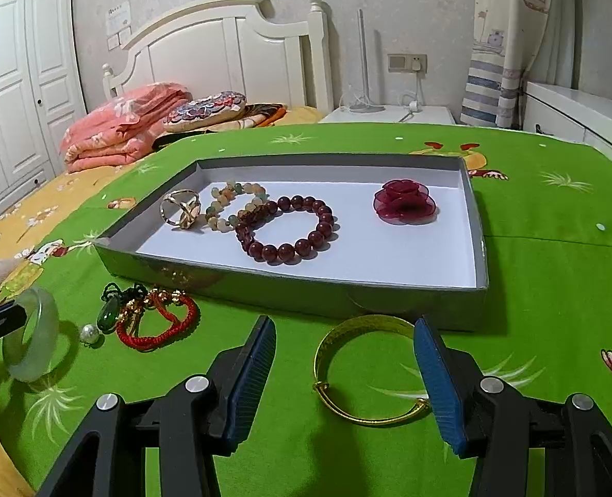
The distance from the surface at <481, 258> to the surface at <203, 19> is 69 inches.
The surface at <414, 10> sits 40 inches from the camera.
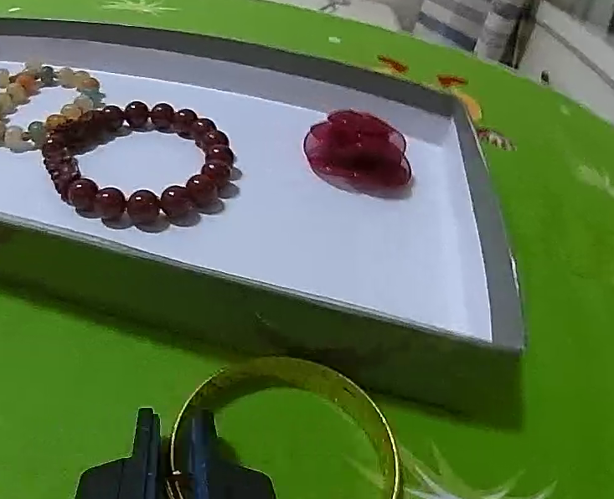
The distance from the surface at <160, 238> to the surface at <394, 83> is 6 inches.
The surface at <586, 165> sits 13 inches from the camera.
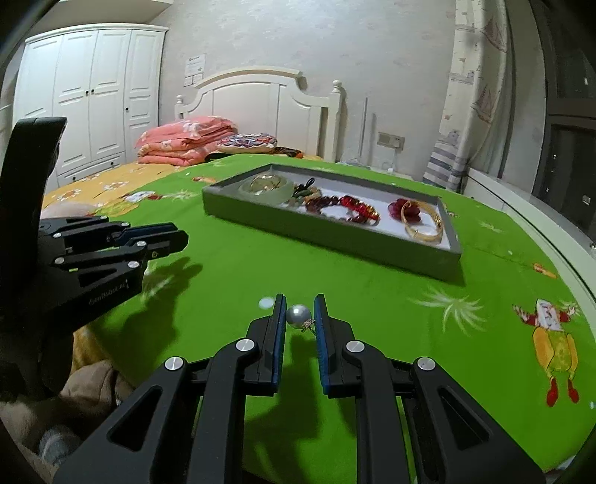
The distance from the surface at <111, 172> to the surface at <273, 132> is 51 inches.
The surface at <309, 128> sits 56 inches from the camera.
